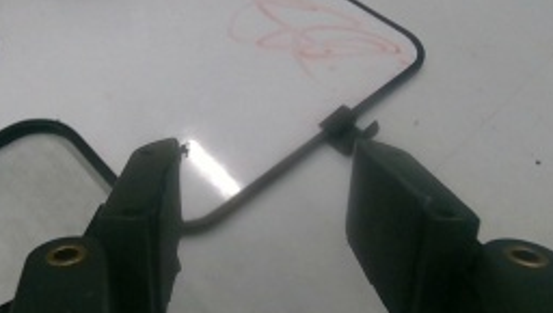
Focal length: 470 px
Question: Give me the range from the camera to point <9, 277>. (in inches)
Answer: ~5.7 inches

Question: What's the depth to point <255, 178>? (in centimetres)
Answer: ~17.7 centimetres

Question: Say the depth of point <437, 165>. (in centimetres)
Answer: ~19.6 centimetres

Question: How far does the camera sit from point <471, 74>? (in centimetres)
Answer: ~23.3 centimetres

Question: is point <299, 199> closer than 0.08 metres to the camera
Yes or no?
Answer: No

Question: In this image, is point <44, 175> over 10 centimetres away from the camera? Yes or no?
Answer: Yes

